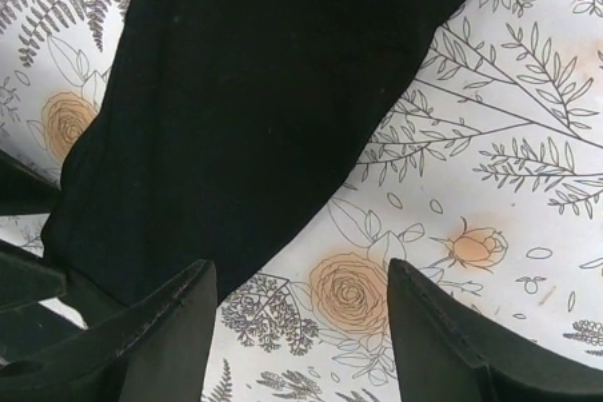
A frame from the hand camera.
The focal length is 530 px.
Prompt: how much further does the gripper need to advance to be level with the black fabric at (292, 2)
[centimeters] No need to be exact.
Response: 8 cm.

